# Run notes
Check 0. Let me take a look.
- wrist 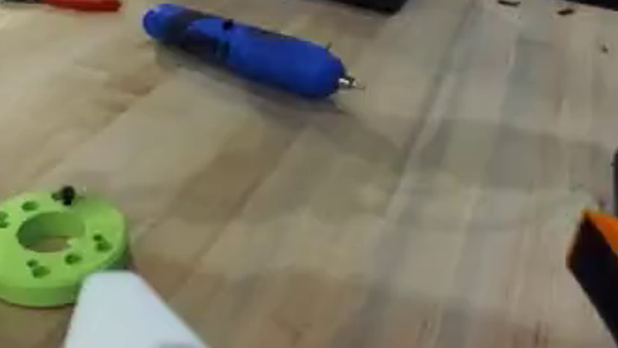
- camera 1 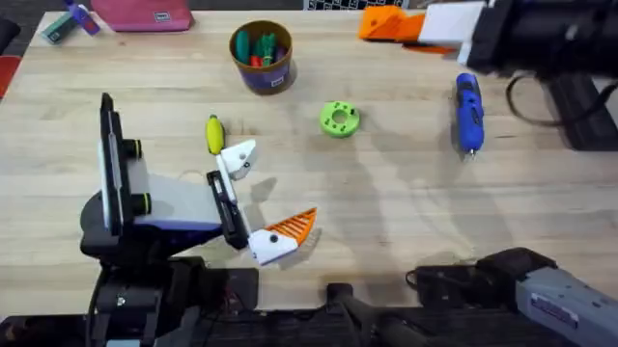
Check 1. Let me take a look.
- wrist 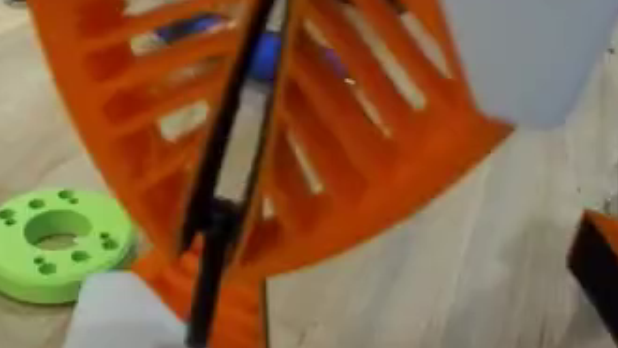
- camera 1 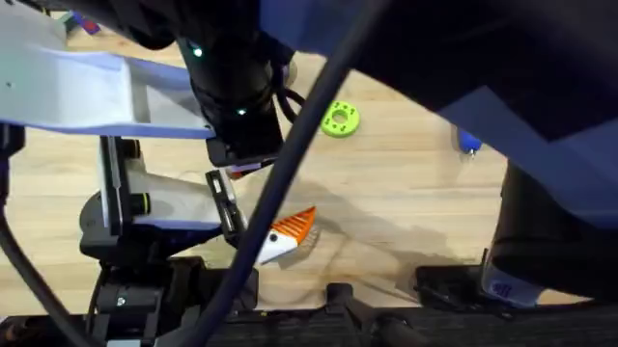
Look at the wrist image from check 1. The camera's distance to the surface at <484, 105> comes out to 11.7 cm.
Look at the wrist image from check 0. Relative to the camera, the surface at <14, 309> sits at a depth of 36.1 cm.
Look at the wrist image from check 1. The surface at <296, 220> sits 14.0 cm from the camera.
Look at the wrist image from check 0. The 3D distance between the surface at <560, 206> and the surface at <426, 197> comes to 10.1 cm.
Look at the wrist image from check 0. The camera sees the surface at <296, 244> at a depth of 44.0 cm.
